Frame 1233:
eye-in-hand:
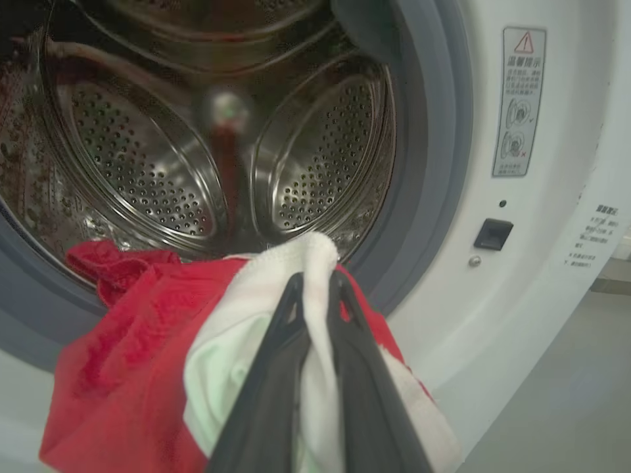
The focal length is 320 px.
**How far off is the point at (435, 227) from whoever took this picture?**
about 19.4 centimeters

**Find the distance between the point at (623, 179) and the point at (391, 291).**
about 15.0 centimeters

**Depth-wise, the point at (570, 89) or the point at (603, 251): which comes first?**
the point at (570, 89)

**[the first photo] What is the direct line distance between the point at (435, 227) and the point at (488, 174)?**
about 4.1 centimeters

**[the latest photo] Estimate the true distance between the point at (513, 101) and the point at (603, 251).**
about 12.9 centimeters

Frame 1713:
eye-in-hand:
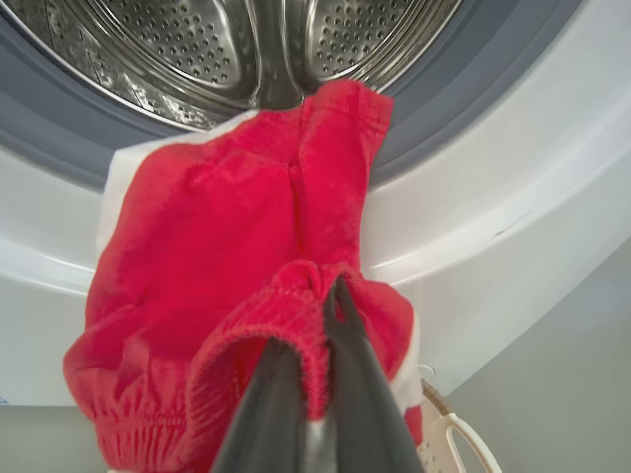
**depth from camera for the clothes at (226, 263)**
about 17.0 centimeters

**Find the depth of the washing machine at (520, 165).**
about 17.7 centimeters

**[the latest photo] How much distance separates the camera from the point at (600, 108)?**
about 15.6 centimeters

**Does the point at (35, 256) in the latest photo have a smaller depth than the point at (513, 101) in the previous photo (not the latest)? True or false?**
false

